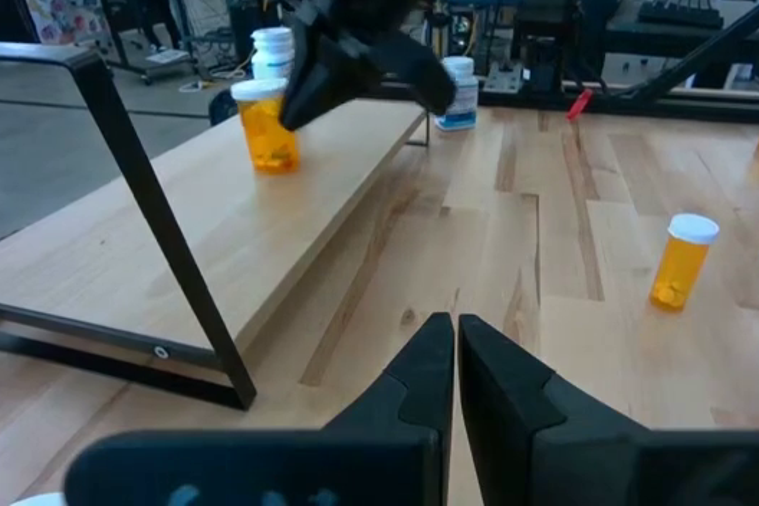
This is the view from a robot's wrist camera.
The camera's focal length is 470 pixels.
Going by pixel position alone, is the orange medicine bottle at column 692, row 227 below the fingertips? no
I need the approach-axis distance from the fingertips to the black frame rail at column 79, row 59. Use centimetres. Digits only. 5.4
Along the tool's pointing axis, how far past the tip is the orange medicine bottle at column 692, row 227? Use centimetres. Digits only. 21.6
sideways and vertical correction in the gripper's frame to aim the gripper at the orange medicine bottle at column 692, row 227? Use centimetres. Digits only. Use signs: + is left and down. [-18.5, 4.1]
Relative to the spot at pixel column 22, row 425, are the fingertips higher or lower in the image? higher
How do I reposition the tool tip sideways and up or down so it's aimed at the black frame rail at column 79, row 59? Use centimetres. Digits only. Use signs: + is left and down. [11.1, -6.2]
